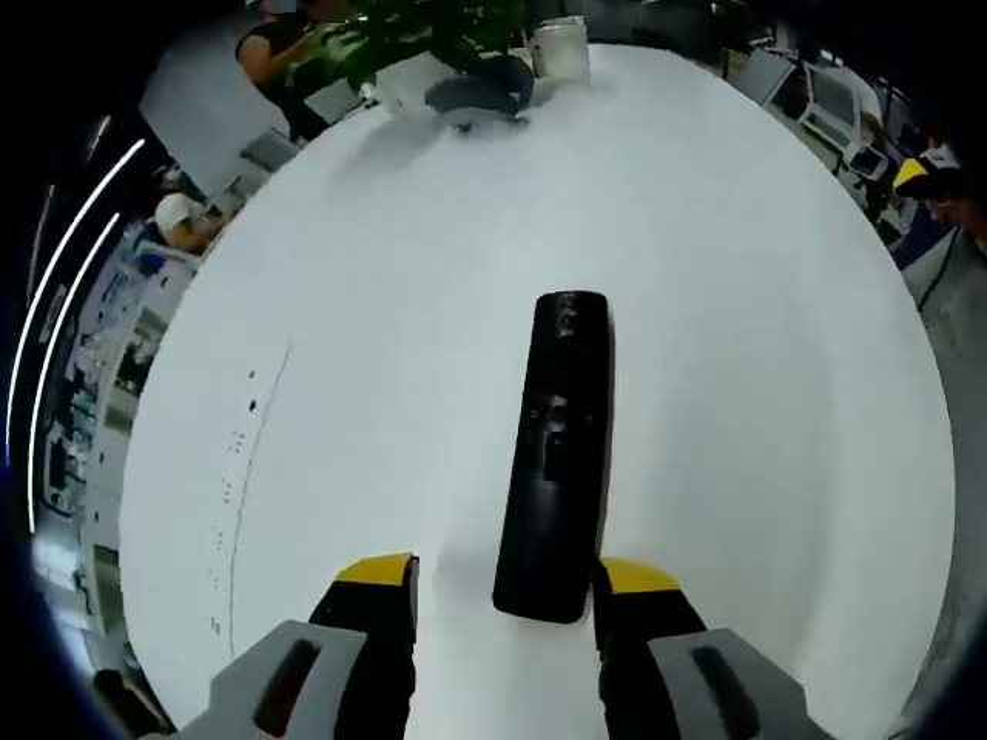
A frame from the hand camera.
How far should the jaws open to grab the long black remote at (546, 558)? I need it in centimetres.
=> about 3.8 cm
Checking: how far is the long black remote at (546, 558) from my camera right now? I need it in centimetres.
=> about 11.8 cm
